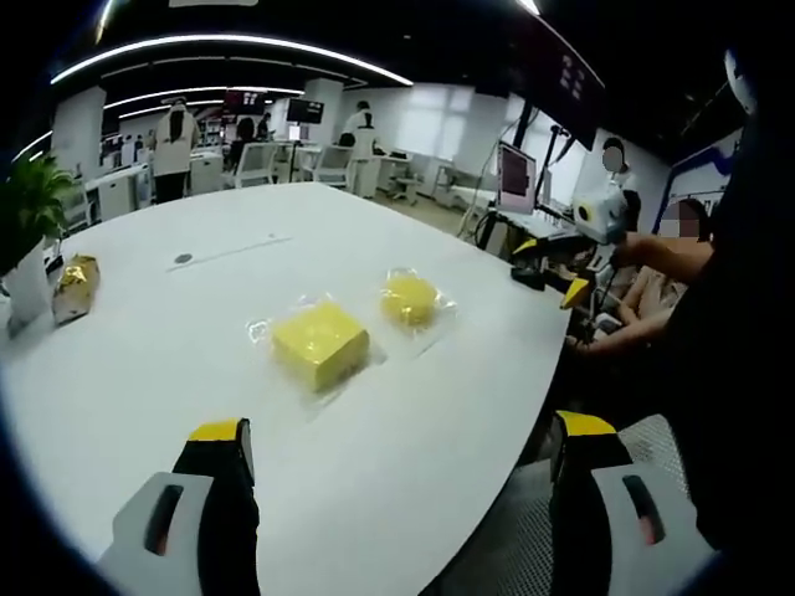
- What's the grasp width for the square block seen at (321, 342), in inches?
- About 3.7 in across.
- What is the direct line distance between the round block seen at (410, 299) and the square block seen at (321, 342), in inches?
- Just about 6.0 in.
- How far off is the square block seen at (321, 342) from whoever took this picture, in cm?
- Maybe 26.4 cm.
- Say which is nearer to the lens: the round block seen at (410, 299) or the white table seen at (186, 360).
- the white table
